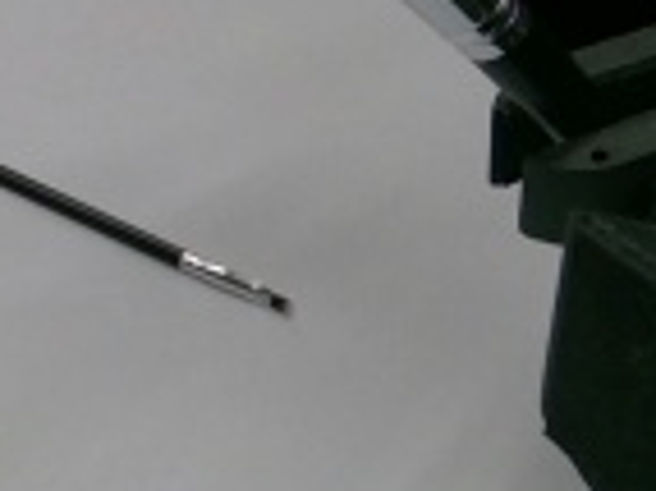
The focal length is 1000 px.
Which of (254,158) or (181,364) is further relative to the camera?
(254,158)

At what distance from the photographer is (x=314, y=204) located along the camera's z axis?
1.199 ft

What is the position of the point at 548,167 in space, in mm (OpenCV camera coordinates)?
(37, -14, 191)

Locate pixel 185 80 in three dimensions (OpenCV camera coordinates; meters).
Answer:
(-0.057, -0.067, 0.401)

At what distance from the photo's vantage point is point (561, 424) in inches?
4.10

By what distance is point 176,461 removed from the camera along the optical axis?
25.7 centimetres

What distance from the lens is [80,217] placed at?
0.31 m

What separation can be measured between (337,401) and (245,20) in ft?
0.73

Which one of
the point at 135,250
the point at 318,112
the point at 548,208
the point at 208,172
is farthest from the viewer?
the point at 318,112

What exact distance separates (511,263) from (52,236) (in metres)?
0.17

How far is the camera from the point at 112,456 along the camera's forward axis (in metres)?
0.25

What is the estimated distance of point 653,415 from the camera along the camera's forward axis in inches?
3.63

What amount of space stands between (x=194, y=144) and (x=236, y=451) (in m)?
0.14

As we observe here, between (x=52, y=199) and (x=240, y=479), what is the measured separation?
0.360ft

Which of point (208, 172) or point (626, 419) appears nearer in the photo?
point (626, 419)

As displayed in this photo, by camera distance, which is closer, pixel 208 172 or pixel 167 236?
pixel 167 236

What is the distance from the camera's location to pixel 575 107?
7.60 inches

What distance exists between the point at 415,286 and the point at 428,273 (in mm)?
11

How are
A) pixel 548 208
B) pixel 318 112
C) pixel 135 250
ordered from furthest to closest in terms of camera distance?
pixel 318 112 > pixel 135 250 > pixel 548 208

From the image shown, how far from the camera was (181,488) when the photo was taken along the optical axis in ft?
0.82

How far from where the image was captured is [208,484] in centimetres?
25.5

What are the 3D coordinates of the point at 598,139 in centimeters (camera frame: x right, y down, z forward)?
(4.6, -1.9, 19.4)

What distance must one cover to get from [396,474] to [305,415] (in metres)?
0.03
